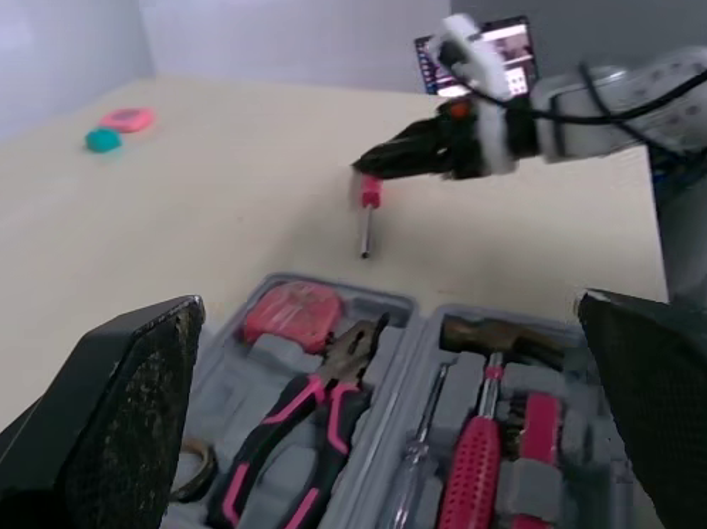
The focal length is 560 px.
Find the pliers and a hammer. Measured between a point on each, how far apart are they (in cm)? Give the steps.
Pliers: at (332, 385), depth ≈ 32.6 cm
Hammer: at (487, 335), depth ≈ 34.2 cm
Difference in the image plane ≈ 9.8 cm
Depth difference = 34.2 - 32.6 = 1.6 cm
Straight-line distance = √(difference in the image plane² + depth difference²) = √(9.8² + 1.6²) = 9.9 cm
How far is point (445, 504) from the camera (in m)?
0.26
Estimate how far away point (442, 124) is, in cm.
39.6
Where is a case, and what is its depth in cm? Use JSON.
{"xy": [239, 377], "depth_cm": 34.2}
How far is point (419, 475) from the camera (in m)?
0.27
